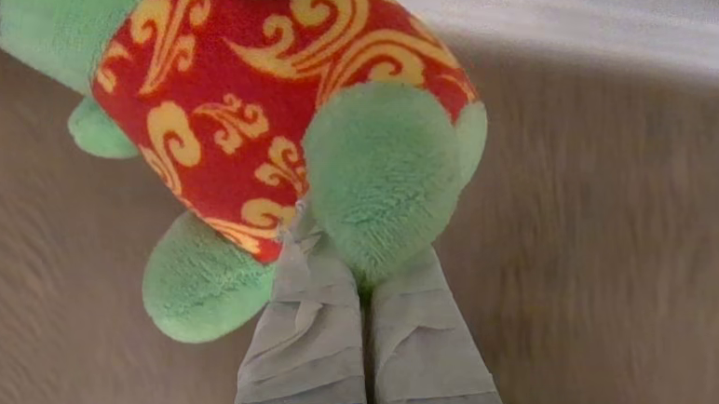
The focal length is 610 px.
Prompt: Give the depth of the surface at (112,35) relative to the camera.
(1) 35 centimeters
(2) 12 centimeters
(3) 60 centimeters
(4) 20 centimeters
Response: 2

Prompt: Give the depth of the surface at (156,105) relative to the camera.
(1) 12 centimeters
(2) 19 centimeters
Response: 1

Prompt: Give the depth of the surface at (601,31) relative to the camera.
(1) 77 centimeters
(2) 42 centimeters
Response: 1

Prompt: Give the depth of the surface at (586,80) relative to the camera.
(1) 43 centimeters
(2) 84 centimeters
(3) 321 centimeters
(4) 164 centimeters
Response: 2

